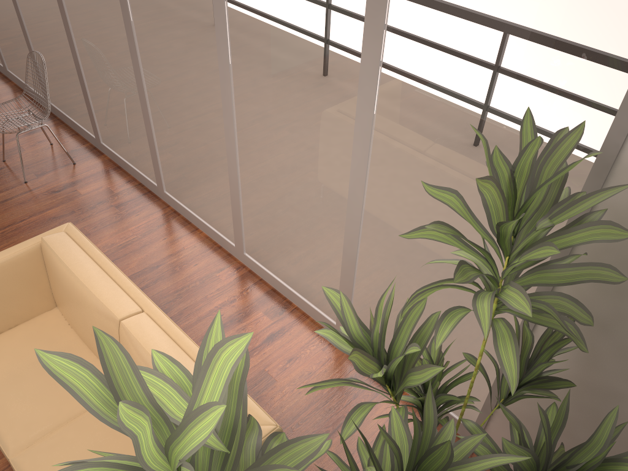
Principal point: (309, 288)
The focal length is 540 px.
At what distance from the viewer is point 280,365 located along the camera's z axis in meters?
3.34

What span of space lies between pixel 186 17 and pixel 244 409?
2584 millimetres

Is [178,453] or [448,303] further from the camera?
[448,303]

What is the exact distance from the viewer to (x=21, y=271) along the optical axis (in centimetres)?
288

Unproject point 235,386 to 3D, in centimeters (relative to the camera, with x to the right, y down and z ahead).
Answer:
(-15, 20, 108)

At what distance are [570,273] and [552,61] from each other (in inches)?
26.8

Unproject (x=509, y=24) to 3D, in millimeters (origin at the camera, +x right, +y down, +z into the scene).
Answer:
(643, -846, 1740)

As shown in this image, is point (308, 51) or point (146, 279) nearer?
point (308, 51)

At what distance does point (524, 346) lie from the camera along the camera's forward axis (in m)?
1.83

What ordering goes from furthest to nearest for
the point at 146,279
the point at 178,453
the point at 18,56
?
the point at 18,56, the point at 146,279, the point at 178,453

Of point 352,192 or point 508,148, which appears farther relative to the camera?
point 352,192

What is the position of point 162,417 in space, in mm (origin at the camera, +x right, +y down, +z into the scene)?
(-260, 229, 954)

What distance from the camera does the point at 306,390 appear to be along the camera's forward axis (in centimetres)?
322

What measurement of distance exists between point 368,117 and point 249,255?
1.70m

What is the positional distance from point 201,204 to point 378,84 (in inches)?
82.1

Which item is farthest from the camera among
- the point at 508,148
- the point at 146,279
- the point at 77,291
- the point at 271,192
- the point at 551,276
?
the point at 146,279

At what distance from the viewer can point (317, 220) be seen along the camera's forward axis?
9.94ft

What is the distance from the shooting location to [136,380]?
3.02 feet

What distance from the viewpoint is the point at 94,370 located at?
0.97 meters

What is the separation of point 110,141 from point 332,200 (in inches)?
109

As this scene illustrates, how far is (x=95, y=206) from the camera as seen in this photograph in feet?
14.5

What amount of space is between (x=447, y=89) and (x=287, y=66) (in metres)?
0.91

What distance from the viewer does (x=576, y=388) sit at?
7.44 ft
